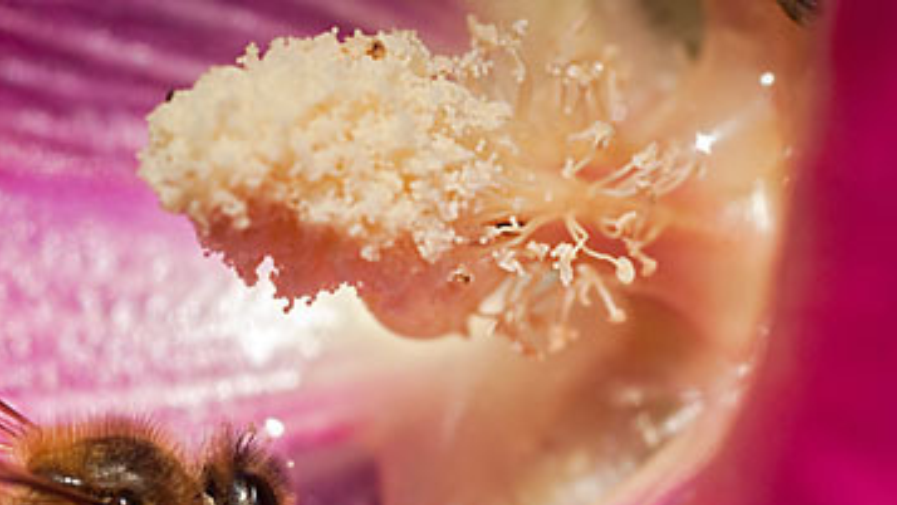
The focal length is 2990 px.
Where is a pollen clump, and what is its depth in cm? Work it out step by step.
Position in the image: (428, 177)
Opposite edges: (146, 152), (679, 187)
Span in the image = √((679 - 146)² + (187 - 152)²) = 534 px
Physical span ≈ 1.2 cm
Depth = focal length × physical span / span in the image = 2990 × 1.2 / 534 = 6.7 cm
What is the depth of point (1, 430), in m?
0.07
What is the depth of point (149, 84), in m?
0.08
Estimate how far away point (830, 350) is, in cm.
5.0
